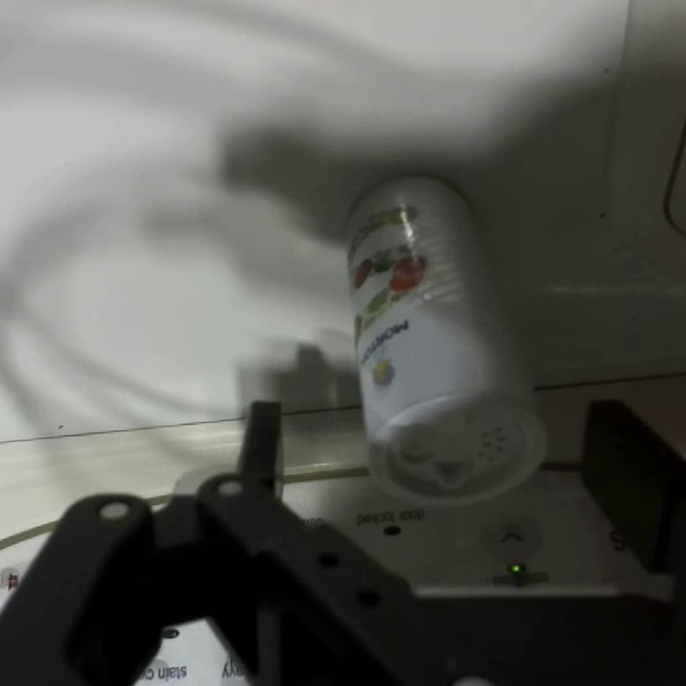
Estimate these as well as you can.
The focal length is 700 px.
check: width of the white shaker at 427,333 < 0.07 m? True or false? true
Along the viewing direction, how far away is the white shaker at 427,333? 0.162 m
